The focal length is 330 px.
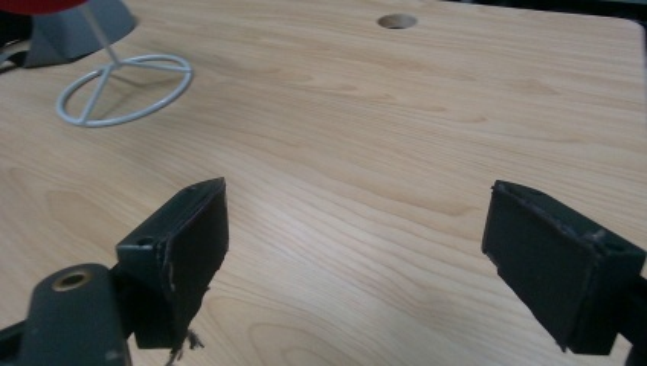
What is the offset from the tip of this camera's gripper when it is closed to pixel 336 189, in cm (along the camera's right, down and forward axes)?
(0.1, -0.2, 11.7)

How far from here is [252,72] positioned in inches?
14.01

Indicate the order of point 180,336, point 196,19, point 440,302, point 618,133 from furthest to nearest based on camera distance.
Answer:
point 196,19 > point 618,133 > point 440,302 > point 180,336

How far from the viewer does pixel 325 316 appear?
0.17 meters

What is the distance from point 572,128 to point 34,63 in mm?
582

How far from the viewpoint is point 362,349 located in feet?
0.52

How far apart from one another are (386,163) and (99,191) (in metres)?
0.21

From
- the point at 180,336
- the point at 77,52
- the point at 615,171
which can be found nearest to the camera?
the point at 180,336

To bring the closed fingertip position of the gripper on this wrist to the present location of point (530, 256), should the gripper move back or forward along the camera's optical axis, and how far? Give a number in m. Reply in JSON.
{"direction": "back", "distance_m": 0.034}

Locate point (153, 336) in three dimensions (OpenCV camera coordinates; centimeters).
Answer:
(-3.5, 3.2, 6.9)

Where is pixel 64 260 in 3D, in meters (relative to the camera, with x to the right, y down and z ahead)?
(-0.162, 0.049, 0.206)

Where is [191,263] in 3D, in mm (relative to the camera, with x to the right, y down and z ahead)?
(-29, 18, 74)

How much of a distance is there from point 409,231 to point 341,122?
0.390 ft

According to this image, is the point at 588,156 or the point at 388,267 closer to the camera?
the point at 388,267

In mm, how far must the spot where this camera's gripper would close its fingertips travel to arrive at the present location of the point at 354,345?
86

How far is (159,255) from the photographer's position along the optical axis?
6.3 cm

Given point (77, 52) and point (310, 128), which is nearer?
point (310, 128)

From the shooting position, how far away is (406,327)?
0.16 meters

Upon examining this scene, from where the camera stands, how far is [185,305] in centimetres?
7.2

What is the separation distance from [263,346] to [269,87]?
9.60 inches

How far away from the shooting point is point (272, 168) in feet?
0.82

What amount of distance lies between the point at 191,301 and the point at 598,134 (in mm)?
298

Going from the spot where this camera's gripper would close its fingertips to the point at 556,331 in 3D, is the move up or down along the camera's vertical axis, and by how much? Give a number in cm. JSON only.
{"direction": "down", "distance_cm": 2.6}

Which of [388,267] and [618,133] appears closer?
[388,267]

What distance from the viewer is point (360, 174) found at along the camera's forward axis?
9.33 inches

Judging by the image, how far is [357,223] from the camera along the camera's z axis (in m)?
0.21

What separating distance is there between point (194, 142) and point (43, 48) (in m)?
0.30
